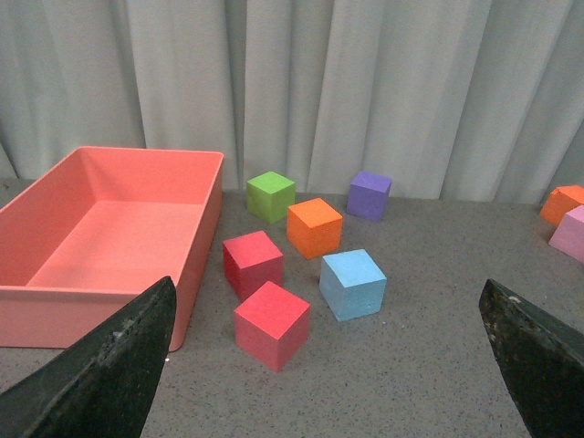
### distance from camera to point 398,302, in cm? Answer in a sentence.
Measured from the camera, point 398,302 is 48.4 centimetres away.

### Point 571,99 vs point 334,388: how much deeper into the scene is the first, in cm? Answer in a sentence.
In this image, point 571,99 is behind point 334,388 by roughly 25.0 centimetres.

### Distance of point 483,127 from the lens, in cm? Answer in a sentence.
In camera coordinates, point 483,127 has a depth of 65.6 centimetres.

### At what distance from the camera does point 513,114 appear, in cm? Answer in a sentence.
From the viewpoint of this photo, point 513,114 is 62.7 centimetres away.

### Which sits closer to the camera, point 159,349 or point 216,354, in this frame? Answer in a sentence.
The nearer to the camera, of point 159,349 and point 216,354, is point 159,349.

